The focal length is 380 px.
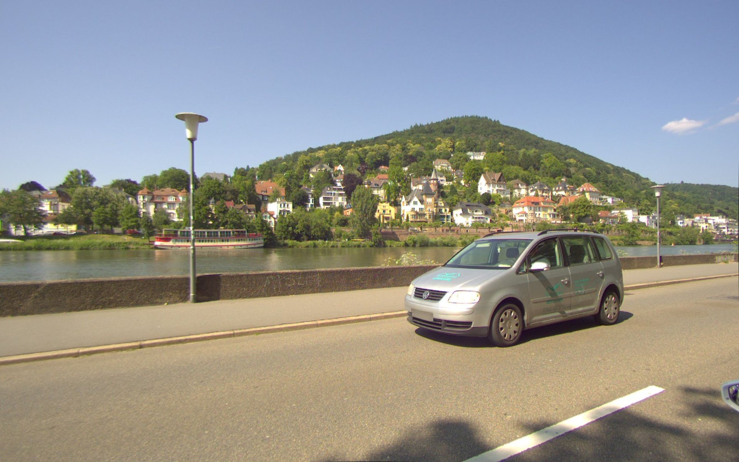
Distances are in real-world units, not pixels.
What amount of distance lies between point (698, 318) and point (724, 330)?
1.00 metres

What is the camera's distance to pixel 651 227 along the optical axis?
19.2 metres

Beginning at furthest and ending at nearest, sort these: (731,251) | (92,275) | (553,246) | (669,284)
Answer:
(731,251)
(669,284)
(92,275)
(553,246)

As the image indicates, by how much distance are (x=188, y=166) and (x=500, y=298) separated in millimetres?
6865

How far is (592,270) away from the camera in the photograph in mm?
6542

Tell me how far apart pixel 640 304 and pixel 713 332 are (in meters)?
2.84

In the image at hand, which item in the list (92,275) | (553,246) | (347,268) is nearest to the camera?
(553,246)

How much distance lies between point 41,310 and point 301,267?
5.24 metres

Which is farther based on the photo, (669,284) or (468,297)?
(669,284)

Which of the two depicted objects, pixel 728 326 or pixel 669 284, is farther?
pixel 669 284

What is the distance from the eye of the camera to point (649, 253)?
1934 cm

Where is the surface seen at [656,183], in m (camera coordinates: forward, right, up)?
(19.01, 14.23, 2.43)

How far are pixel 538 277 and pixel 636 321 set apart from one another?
2.51 meters

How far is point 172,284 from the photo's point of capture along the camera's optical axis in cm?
818

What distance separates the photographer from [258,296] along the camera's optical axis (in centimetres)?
890

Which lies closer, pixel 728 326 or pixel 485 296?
pixel 485 296

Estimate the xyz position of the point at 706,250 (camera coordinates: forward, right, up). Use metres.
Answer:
(22.90, 20.18, -0.99)

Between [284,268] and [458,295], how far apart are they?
5.07 meters

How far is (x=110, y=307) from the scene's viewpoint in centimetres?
764

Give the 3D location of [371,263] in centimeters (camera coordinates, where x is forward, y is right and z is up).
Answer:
(1115, -3, -86)

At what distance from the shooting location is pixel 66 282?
729 cm

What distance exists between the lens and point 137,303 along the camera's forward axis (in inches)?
308

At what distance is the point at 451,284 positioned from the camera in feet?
20.5
